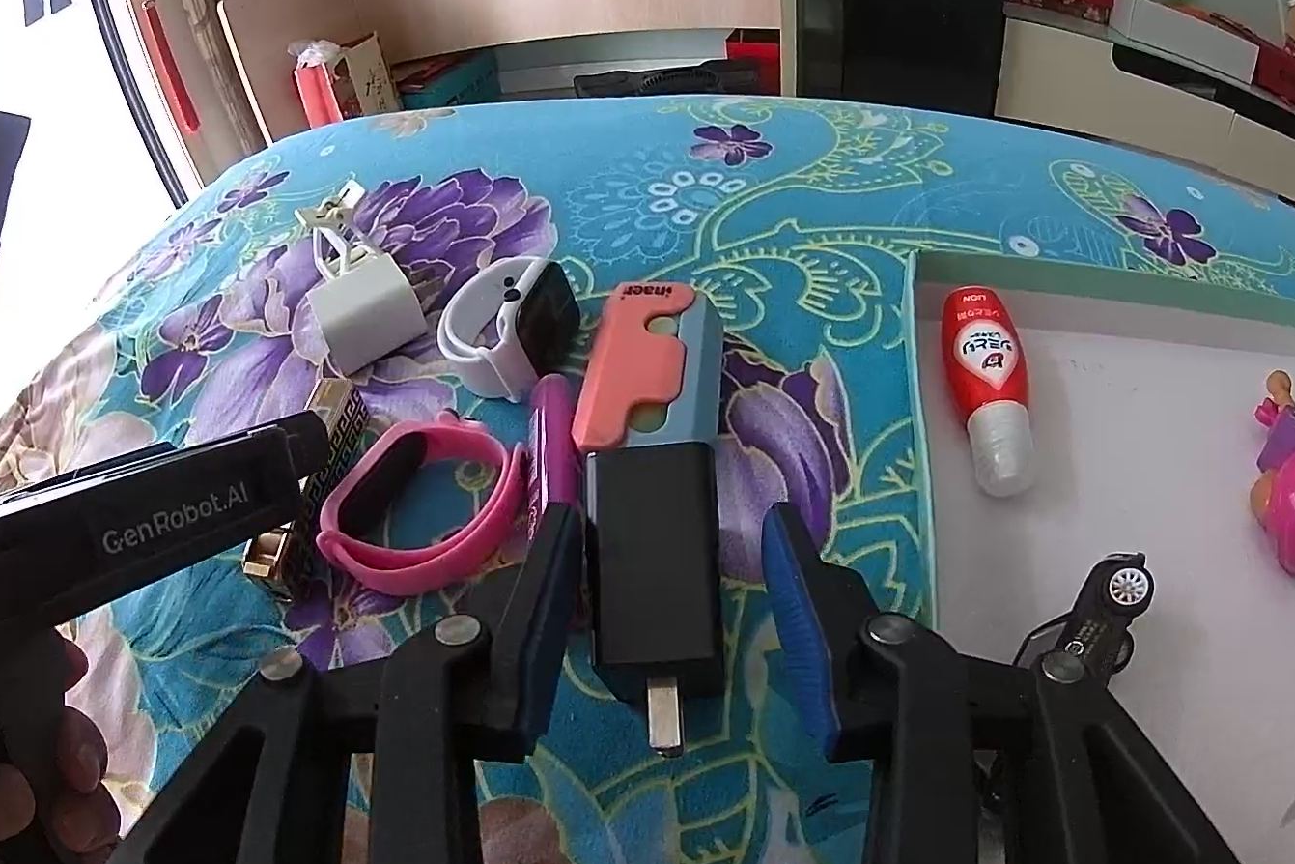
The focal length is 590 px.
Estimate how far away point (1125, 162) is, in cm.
26.7
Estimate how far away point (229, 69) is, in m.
1.007
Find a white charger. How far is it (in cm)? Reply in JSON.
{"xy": [365, 306], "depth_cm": 21.1}
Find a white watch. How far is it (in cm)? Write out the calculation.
Position in the image: (520, 293)
Edges: (456, 372), (565, 278)
Size in the image = sqrt((565 - 456)^2 + (372 - 278)^2) = 144 px
True size: about 5.0 cm
Depth = focal length * true size / size in the image = 590 * 5.0 / 144 = 20.5 cm
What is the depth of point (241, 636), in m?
0.135
